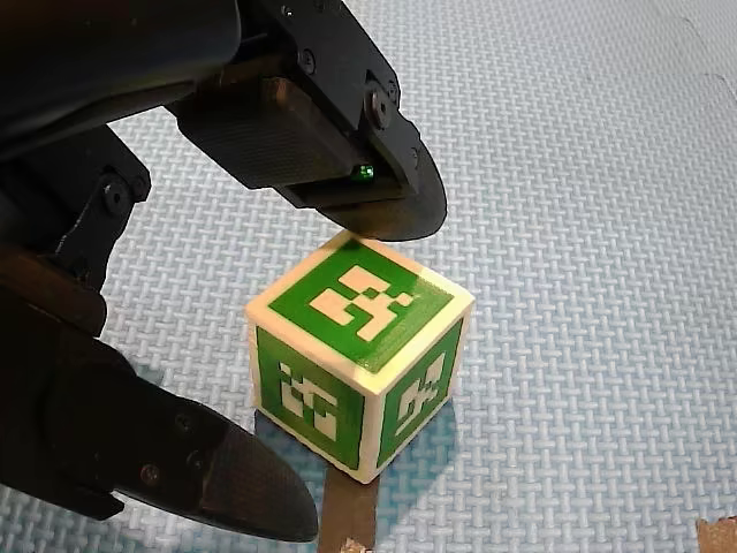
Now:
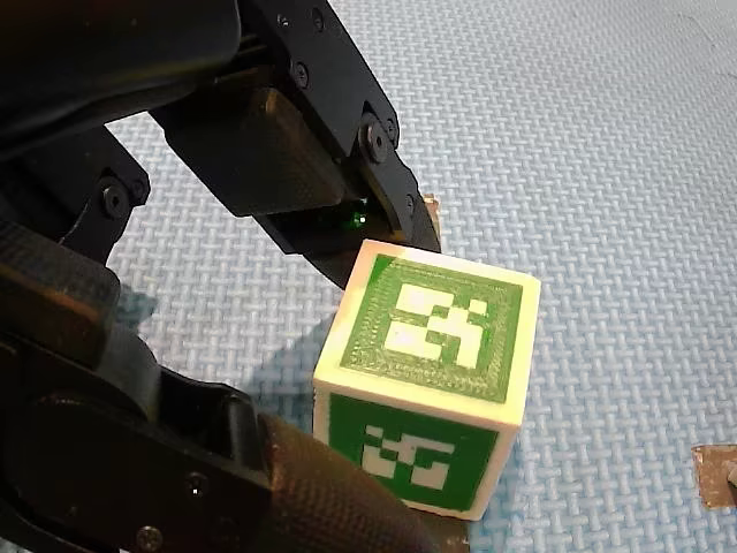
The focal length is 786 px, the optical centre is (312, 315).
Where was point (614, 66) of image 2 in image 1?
[623, 146]
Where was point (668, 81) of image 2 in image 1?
[682, 163]
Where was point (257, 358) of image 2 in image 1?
hidden
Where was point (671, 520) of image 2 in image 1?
out of view
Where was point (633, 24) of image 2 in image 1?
[655, 88]
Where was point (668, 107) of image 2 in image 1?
[676, 200]
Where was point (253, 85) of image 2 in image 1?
moved
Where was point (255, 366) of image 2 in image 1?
hidden
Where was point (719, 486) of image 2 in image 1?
out of view
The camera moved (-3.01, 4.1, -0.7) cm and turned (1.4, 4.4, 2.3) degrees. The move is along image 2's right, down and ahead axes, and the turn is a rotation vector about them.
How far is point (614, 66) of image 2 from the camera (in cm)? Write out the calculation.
Match in image 1: (623, 146)
Lens distortion: too large to triangulate
Depth: about 27.8 cm
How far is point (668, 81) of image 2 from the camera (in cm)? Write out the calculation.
Match in image 1: (682, 163)
Lens distortion: too large to triangulate
Depth: about 27.5 cm
